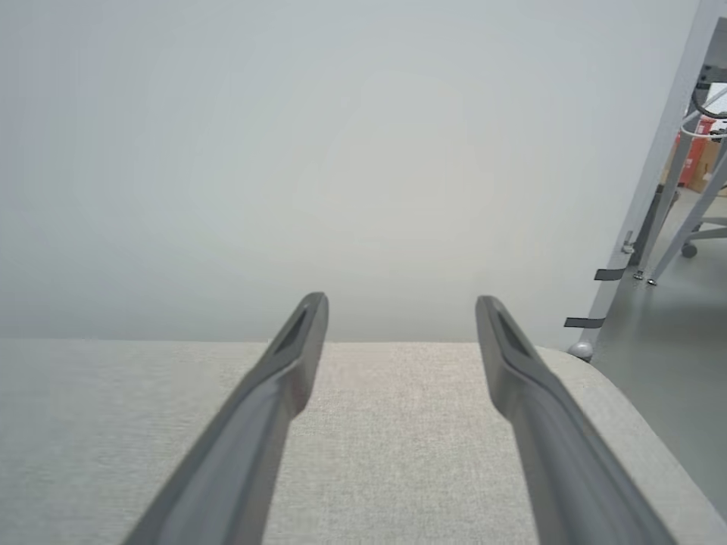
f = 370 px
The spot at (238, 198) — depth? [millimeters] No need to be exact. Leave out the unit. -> 497
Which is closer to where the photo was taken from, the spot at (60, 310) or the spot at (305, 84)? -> spot at (305, 84)
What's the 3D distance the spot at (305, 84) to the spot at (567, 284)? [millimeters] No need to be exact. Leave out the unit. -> 433
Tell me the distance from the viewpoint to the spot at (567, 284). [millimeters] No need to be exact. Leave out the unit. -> 512
